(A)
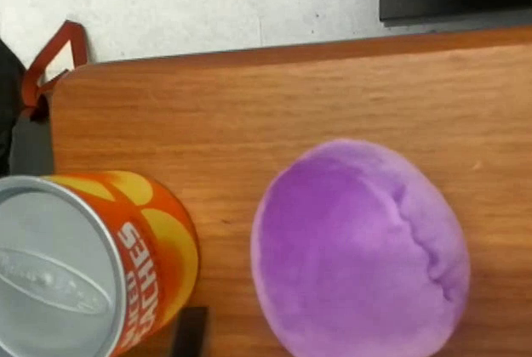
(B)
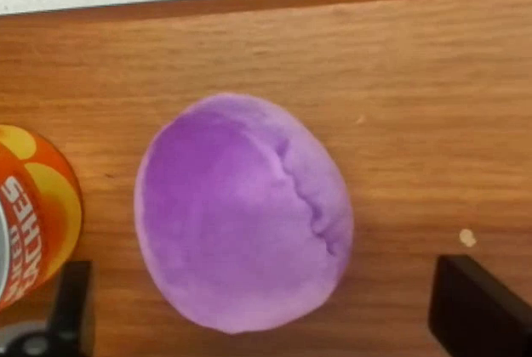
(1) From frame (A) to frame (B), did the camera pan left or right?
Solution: right
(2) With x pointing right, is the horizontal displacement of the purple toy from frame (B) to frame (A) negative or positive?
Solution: positive
